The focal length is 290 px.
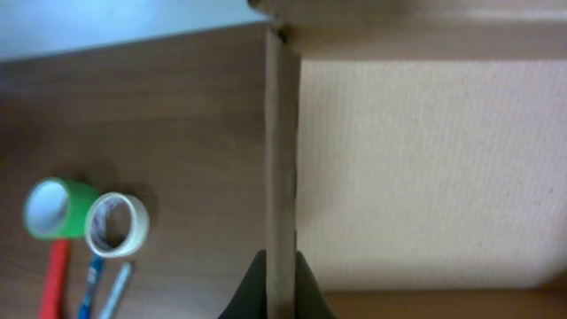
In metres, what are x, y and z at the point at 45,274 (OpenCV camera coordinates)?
(-0.382, 0.188, 0.462)

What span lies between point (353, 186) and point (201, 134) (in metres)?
0.319

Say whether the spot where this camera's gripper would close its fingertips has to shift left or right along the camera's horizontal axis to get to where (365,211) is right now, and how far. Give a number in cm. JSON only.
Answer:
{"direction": "right", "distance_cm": 5.1}

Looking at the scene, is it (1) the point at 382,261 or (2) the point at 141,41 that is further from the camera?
(2) the point at 141,41

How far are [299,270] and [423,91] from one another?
0.425ft

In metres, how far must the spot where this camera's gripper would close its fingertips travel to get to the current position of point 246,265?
0.300

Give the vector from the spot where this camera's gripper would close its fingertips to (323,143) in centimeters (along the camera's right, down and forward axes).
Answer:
(2.5, -4.4, 7.2)

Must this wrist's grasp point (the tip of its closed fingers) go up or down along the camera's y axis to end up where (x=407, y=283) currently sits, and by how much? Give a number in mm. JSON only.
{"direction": "down", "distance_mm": 46}

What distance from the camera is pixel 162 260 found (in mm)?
408

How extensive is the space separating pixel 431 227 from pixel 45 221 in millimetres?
547

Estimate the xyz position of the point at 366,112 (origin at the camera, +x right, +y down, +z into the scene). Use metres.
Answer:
(0.048, -0.026, 0.162)

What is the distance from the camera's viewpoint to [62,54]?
1.898 ft

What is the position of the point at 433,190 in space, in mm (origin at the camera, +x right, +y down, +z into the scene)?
(91, 19, 171)

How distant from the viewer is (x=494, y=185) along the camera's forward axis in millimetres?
170

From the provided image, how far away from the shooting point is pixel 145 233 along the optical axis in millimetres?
423

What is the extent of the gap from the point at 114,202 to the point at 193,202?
0.138 m

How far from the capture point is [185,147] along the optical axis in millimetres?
441

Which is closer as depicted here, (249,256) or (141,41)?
(249,256)

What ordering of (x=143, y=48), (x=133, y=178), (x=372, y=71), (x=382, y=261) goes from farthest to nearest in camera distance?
(x=143, y=48), (x=133, y=178), (x=382, y=261), (x=372, y=71)

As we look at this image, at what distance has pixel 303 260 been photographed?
84 mm

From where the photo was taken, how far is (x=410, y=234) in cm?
17.7

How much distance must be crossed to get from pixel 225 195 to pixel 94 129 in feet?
0.955

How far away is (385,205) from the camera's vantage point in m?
0.173

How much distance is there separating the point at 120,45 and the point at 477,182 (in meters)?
0.600

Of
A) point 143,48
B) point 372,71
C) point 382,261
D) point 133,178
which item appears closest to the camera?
point 372,71

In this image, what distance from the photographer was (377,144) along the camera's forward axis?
0.547 ft

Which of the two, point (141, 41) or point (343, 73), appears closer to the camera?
point (343, 73)
